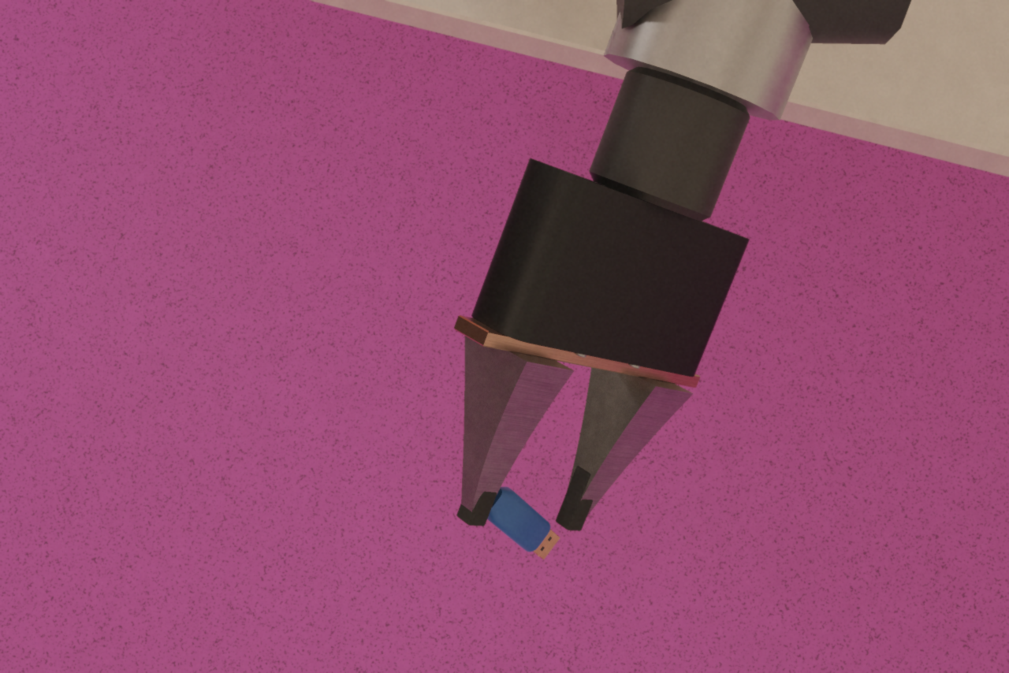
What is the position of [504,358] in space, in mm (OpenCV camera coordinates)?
(0, 8, 453)

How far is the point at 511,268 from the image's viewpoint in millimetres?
446

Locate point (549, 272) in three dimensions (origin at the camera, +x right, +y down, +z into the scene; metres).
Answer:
(0.017, -0.024, 0.441)

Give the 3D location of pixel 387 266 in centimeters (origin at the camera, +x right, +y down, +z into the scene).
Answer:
(-15.4, -9.2, 158.3)

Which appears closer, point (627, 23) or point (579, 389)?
point (627, 23)

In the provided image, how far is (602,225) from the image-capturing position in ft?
1.48

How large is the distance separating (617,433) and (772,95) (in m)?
0.15

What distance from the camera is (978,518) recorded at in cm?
147.6

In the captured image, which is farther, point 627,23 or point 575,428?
point 575,428

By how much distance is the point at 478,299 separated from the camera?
457 mm

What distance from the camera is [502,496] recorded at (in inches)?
19.13

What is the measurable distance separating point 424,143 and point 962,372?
0.76 meters

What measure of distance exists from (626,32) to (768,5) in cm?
5.4

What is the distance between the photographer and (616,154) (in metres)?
0.46

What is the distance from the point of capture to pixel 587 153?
161.3 centimetres

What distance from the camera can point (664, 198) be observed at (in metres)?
0.46

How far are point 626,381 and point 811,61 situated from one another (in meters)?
0.34

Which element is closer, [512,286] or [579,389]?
[512,286]

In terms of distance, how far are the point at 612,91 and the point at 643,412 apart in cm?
118.8

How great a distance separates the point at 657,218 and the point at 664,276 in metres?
0.03

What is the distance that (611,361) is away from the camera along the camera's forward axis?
1.608ft
